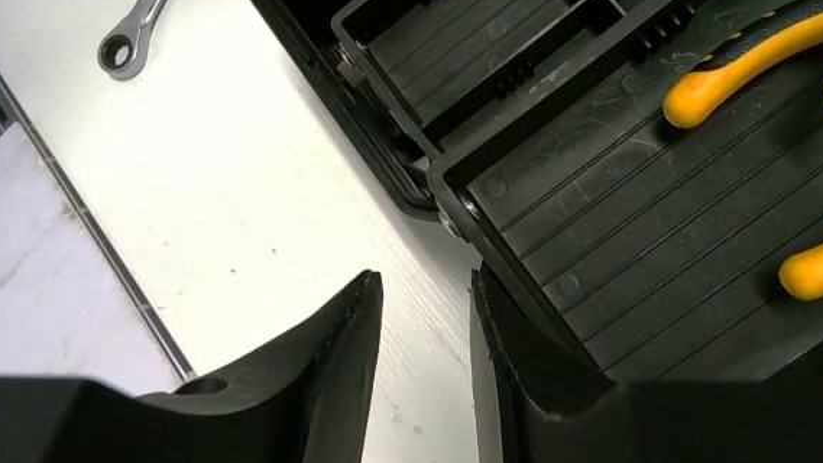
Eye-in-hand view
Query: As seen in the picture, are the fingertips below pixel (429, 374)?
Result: No.
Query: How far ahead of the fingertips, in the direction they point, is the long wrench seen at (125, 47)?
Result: 30.7 cm from the fingertips.
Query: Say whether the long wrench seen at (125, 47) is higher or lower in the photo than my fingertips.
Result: The long wrench seen at (125, 47) is higher in the photo.
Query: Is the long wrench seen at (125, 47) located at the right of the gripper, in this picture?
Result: No
